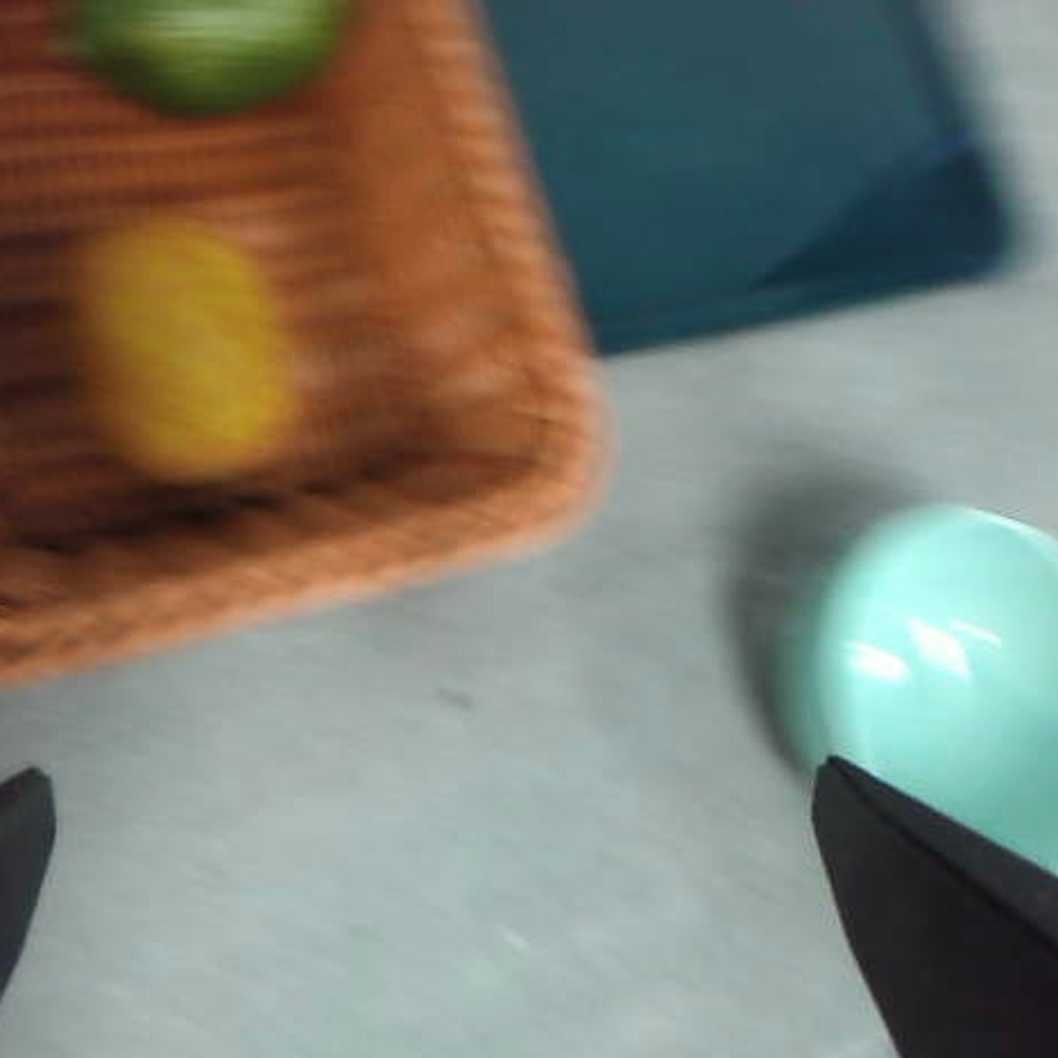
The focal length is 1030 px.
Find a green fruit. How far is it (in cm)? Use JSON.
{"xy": [182, 55], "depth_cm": 28.2}
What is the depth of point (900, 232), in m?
0.409
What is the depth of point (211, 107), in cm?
29.9
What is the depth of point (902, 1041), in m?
0.104
